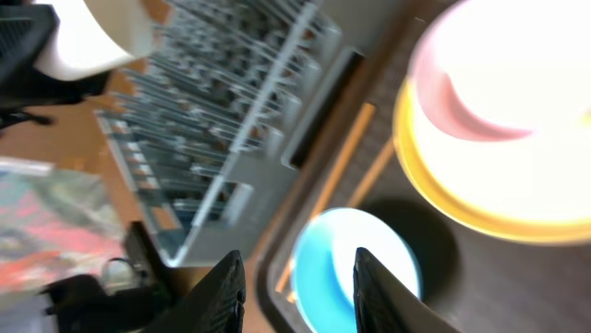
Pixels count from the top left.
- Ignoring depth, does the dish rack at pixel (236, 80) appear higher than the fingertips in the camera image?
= yes
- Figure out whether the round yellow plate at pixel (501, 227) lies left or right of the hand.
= right
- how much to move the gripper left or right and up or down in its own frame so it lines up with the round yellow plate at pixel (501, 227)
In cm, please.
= right by 15.6 and down by 6.3
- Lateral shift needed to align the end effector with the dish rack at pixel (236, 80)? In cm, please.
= left by 9.0
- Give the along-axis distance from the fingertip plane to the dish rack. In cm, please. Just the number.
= 40.8
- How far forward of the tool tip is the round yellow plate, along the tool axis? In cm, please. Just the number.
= 11.2
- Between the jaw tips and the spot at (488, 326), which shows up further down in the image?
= the spot at (488, 326)
